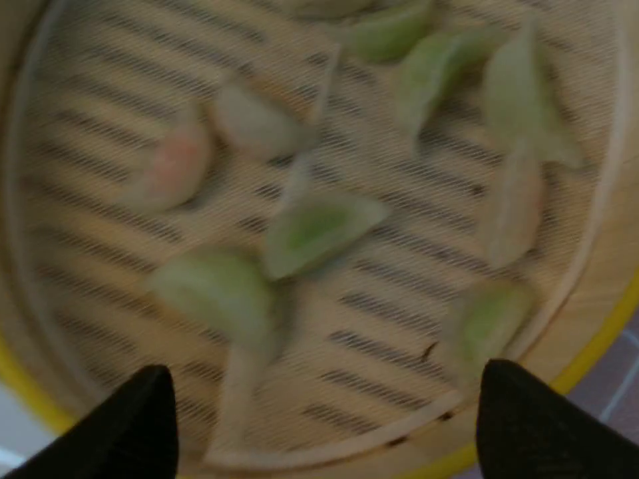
- From the camera, how far is the point at x=133, y=240?
- 21.5 cm
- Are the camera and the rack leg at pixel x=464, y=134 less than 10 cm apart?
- not found
- Give the pixel coordinates of a green dumpling.
- x=320, y=229
- Find the distance between the slatted floor at pixel x=386, y=338 and the camera.
- 21.5 cm
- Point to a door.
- no door in view
- The point at x=60, y=122 and the point at x=265, y=162: distance?
- 7.5 cm
